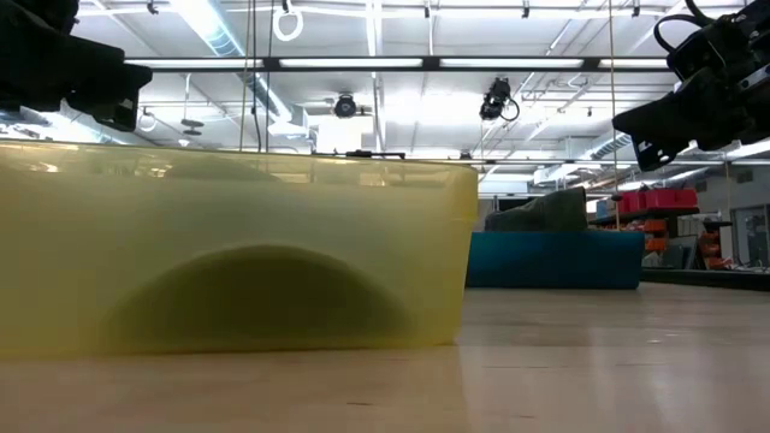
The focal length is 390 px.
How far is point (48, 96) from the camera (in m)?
0.344
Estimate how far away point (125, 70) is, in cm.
33.9
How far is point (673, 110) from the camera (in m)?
0.355
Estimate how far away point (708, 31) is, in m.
0.360
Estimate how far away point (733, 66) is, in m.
0.348
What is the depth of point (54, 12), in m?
0.345
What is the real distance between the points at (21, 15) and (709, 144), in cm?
59.3
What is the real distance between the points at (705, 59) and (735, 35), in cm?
2.9
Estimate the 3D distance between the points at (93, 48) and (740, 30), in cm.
53.3
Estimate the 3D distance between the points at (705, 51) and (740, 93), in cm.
6.9
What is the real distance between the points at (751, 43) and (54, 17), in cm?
57.9
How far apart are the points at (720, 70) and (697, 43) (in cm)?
3.3
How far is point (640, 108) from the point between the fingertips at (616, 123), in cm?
2.2
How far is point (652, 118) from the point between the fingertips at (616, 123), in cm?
2.8
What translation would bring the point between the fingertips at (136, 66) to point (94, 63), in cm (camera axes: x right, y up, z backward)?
-1.9, -0.5, 2.1
